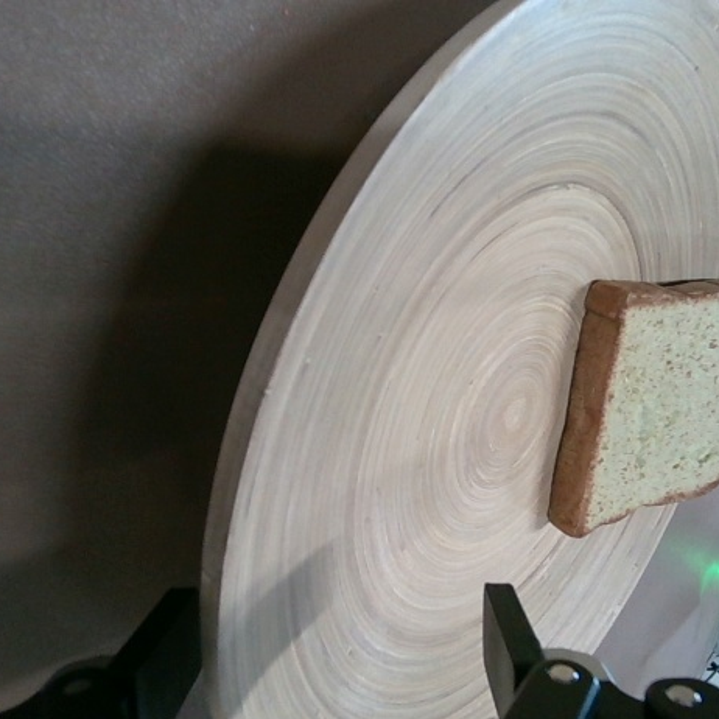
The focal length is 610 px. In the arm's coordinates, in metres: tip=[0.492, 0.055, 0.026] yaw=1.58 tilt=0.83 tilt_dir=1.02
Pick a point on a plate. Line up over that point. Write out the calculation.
Plate: at (455, 389)
Spot straight below the gripper: (321, 588)
Error right in the image ≈ 0.069 m
Error up in the image ≈ 0.032 m
Image right, in the arm's axes = (cos(yaw), sin(yaw)) = (cos(1.58), sin(1.58)) = (-0.009, 1.000)
Image up, in the arm's axes = (-sin(yaw), cos(yaw)) = (-1.000, -0.009)
Move = error right × image right + error up × image up = 0.069 × (-0.009, 1.000) + 0.032 × (-1.000, -0.009) = (-0.033, 0.069) m
Target = tip + move = (0.492, 0.055) + (-0.033, 0.069) = (0.459, 0.124) m
Length of the move = √((-0.033)² + 0.069²) = 0.076 m
Lined up before the move (within 0.02 m)? 0.076 ≥ 0.02, so no
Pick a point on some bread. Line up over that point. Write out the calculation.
Bread: at (680, 396)
Spot straight below the gripper: (321, 588)
Error right in the image ≈ 0.189 m
Error up in the image ≈ -0.005 m (measured parallel to the ground, though from here the point appears above the landing spot)
Image right, in the arm's axes = (cos(yaw), sin(yaw)) = (cos(1.58), sin(1.58)) = (-0.009, 1.000)
Image up, in the arm's axes = (-sin(yaw), cos(yaw)) = (-1.000, -0.009)
Move = error right × image right + error up × image up = 0.189 × (-0.009, 1.000) + (-0.005) × (-1.000, -0.009) = (0.003, 0.189) m
Target = tip + move = (0.492, 0.055) + (0.003, 0.189) = (0.495, 0.244) m
Length of the move = √(0.003² + 0.189²) = 0.189 m
Lined up before the move (within 0.02 m)? 0.189 ≥ 0.02, so no
